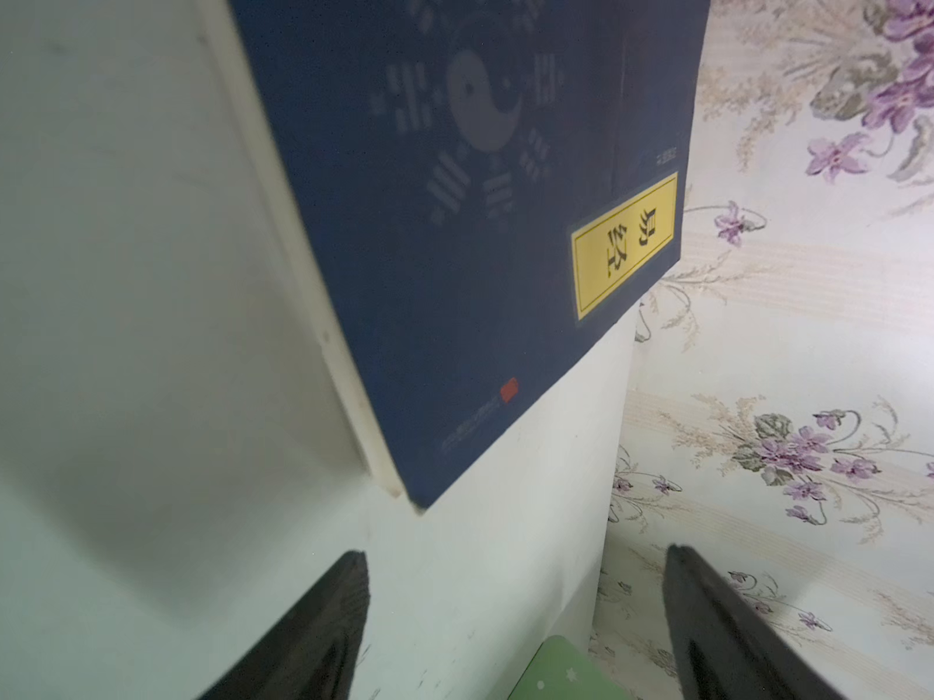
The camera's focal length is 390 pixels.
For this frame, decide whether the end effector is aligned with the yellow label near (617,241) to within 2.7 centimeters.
No

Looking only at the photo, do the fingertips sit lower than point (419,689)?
No

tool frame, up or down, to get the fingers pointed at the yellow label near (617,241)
Up

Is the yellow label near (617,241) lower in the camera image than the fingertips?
No

